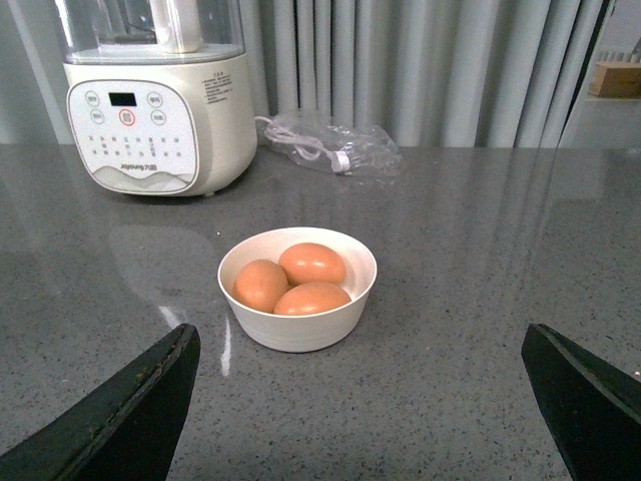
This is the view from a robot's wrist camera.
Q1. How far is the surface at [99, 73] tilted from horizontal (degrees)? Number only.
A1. 66

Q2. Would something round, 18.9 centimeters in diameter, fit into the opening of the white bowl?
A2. Nope.

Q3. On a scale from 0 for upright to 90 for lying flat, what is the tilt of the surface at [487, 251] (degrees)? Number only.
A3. 90

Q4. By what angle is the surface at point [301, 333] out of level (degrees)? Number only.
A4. 75

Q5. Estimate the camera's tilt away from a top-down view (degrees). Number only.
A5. 60

